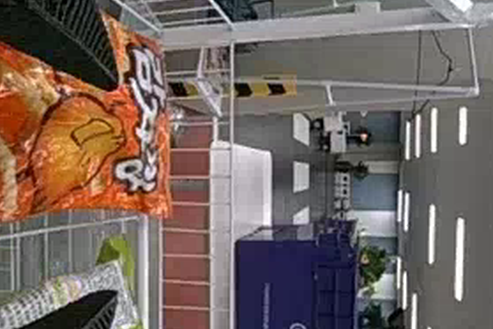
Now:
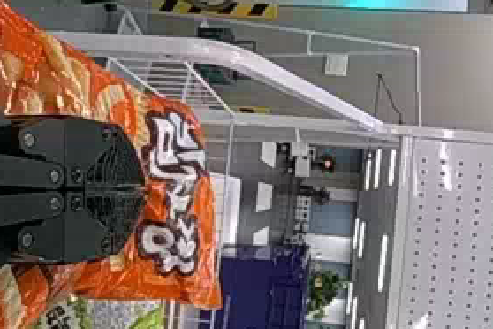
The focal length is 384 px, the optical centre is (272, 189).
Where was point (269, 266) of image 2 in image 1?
[311, 246]
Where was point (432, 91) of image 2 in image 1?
[483, 30]
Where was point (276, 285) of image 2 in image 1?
[321, 268]
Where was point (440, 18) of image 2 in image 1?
out of view
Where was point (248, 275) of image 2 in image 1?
[287, 259]
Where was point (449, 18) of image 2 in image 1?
out of view
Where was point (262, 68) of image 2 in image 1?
out of view
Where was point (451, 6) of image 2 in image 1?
out of view
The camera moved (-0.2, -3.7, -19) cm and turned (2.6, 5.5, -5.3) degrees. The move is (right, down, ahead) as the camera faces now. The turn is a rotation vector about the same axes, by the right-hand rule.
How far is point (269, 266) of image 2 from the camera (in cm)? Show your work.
In image 1: (311, 246)
Lens distortion: small
Corrected for the turn = (311, 246) rotated by (-2.6, -5.5, 5.3) degrees = (268, 265)
Parallax in x = 268 - 269 = -1 px, too small to triangulate
Depth by eye: about 117.1 cm
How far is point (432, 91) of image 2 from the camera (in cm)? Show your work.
In image 1: (483, 30)
Lens distortion: small
Corrected for the turn = (483, 30) rotated by (-2.6, -5.5, 5.3) degrees = (446, 74)
Parallax in y = 74 - 91 = -17 px
Pixels from centre = 74 - 189 = -115 px
Depth = (focal length * move down - pixels from centre * move ahead) / parallax = (384 * (-3.7) - (-115) * (-19)) / (-17) = (-1420.8 - 2185) / (-17) = -3605.8 / (-17) = 212.1 cm
